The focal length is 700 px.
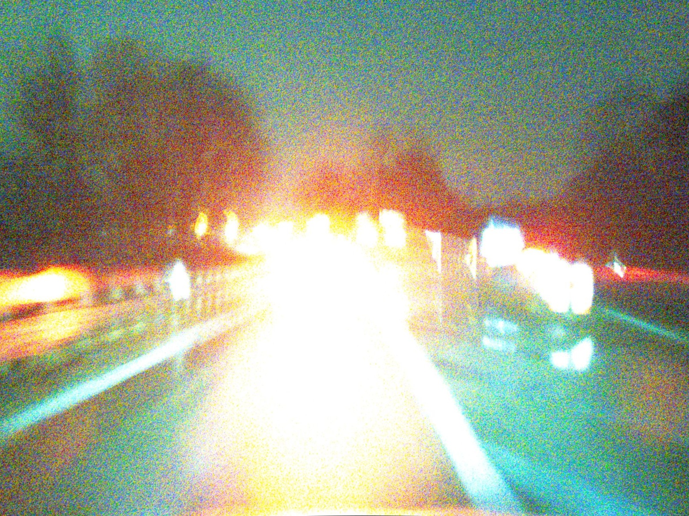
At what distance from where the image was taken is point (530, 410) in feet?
22.7

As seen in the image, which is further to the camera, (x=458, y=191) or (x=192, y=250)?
(x=192, y=250)

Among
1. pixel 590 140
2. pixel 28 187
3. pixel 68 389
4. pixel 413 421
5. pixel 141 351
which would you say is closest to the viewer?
pixel 413 421

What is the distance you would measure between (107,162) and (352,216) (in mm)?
44130

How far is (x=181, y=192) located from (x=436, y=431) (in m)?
25.7

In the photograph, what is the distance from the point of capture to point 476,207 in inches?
1283

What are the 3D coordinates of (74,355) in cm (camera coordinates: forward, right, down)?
(1063, -408, 141)

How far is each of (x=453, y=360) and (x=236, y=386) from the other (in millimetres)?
3443

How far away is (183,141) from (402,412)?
26277mm

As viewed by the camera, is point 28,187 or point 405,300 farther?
point 405,300

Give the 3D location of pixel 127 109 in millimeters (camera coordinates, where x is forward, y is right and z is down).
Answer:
(29539, -9161, -5999)

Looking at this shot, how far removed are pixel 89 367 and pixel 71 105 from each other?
78.4 ft

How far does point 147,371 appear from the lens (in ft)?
31.4

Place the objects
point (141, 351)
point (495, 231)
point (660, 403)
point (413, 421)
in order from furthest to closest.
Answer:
1. point (495, 231)
2. point (141, 351)
3. point (660, 403)
4. point (413, 421)

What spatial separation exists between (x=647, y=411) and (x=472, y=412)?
1.78 m

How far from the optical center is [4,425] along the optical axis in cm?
642

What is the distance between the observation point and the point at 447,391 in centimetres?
778

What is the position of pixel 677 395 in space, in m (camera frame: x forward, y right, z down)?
(7.61, 3.69, 1.45)

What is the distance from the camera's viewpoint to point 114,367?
9846 mm

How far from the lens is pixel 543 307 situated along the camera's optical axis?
20.7 m

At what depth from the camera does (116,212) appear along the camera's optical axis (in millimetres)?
31614

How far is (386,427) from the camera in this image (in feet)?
21.5

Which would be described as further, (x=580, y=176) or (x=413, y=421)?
(x=580, y=176)
